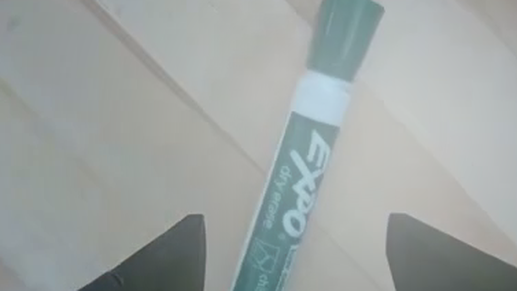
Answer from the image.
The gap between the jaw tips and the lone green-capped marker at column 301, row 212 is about 3 centimeters.
